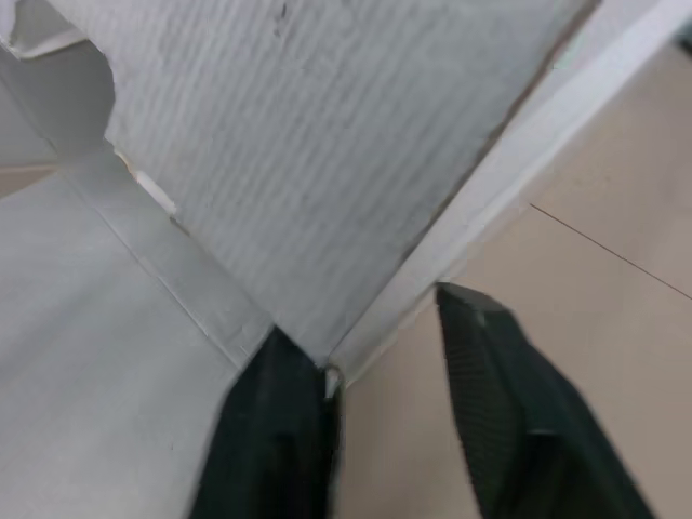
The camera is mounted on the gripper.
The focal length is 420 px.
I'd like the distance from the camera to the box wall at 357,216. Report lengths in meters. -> I'd say 0.060 meters.
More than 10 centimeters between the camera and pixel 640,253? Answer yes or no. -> yes
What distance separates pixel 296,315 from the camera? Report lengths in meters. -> Looks like 0.066 meters.
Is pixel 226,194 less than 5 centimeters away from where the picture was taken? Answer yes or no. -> no
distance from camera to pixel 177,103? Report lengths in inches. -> Somewhere near 2.7 inches.
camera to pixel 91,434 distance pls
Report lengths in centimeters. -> It's about 12.7 centimeters away.
